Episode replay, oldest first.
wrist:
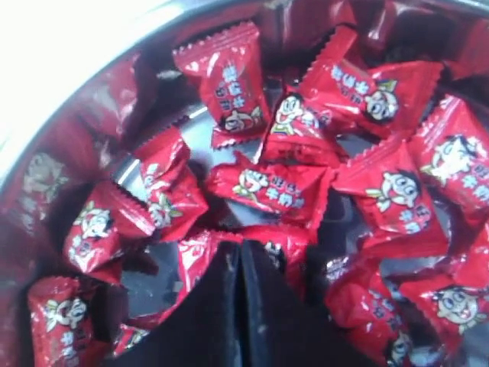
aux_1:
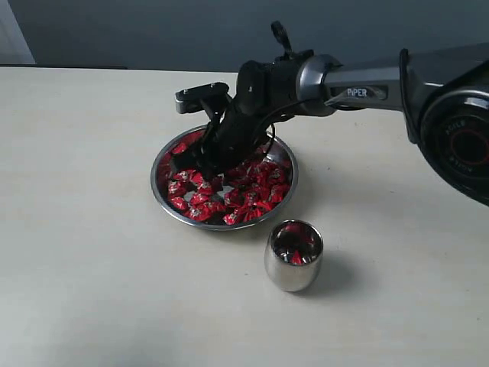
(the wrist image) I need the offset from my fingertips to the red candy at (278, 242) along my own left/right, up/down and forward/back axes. Right by 1.2 cm, then up by 0.6 cm, then forward by 0.5 cm.
